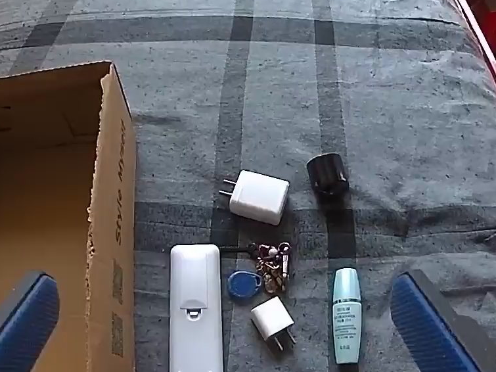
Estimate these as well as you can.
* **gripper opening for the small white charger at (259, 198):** 5.4 cm.
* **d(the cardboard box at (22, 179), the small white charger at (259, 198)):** 27.3 cm.
